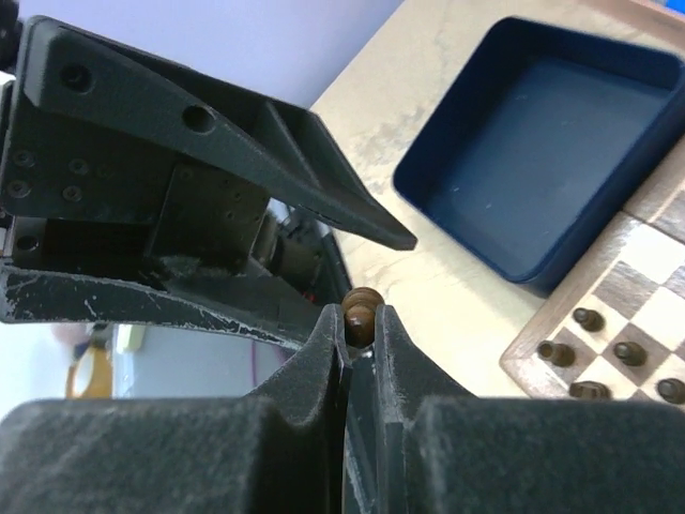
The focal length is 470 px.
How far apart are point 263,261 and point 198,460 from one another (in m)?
0.453

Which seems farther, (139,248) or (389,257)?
(389,257)

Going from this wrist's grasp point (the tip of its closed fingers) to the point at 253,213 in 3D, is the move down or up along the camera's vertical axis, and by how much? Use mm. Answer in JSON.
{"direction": "up", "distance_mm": 36}

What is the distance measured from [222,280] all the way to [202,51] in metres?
0.529

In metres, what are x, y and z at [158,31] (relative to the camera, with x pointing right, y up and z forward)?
(-0.226, 0.278, 0.586)

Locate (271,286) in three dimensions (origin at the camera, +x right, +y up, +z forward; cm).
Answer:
(-3.0, -1.2, 19.7)

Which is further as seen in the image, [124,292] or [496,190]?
[496,190]

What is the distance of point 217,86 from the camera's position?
0.164 metres

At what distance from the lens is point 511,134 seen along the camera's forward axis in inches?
16.83

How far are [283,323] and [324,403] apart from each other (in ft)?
0.343

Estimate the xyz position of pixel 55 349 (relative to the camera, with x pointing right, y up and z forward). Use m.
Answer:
(-1.667, -0.539, 2.757)

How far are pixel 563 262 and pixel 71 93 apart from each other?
30.3 centimetres

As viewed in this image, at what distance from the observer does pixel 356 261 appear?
53.1cm

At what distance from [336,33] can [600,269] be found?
1.614 feet

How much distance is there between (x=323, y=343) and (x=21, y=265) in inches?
4.36

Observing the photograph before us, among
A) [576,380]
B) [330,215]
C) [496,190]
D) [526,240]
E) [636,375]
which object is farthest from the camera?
[496,190]

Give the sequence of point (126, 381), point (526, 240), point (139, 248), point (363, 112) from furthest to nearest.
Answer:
1. point (126, 381)
2. point (363, 112)
3. point (526, 240)
4. point (139, 248)

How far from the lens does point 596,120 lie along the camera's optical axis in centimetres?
37.0

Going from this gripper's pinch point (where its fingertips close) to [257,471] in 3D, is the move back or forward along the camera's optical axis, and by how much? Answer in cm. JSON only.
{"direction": "back", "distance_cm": 11.7}

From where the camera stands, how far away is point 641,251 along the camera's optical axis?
11.74 inches

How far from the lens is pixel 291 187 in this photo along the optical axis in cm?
15.3

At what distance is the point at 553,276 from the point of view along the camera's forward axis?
325mm

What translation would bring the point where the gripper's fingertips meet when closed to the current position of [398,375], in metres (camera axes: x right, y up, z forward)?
(0.004, -0.004, -0.064)

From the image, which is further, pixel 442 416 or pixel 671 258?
pixel 671 258

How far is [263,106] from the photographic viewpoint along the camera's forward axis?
179mm

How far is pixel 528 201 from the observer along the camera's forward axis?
0.395 meters

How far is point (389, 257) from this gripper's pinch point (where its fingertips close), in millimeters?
352
